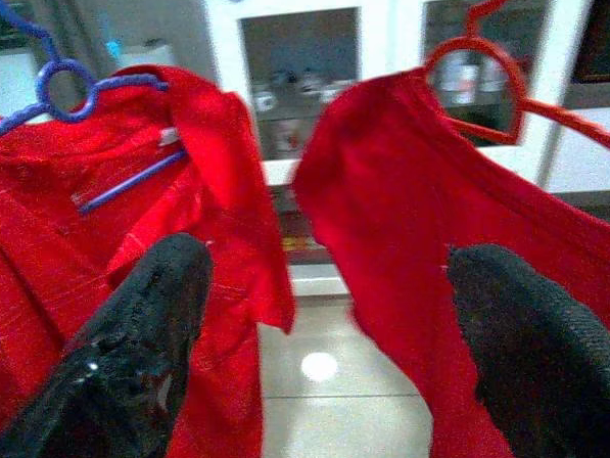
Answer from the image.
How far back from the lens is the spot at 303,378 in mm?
1007 mm.
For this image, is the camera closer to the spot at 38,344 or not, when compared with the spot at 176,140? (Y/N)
Y.
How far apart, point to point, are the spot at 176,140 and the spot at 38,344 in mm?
220 mm.
